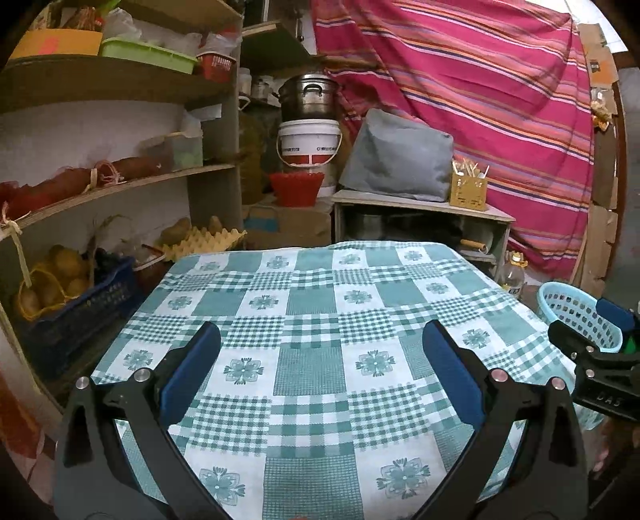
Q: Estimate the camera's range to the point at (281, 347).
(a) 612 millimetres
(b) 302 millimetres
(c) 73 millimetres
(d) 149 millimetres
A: b
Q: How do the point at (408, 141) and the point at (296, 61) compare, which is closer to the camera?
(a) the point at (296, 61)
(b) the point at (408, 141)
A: b
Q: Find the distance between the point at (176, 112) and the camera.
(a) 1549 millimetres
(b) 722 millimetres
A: b
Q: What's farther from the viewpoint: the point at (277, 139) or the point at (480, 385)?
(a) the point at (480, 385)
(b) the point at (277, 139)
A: b
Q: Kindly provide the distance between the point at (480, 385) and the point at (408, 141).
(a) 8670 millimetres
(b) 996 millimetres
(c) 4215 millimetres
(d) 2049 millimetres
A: b
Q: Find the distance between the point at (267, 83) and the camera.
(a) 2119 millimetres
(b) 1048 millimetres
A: b
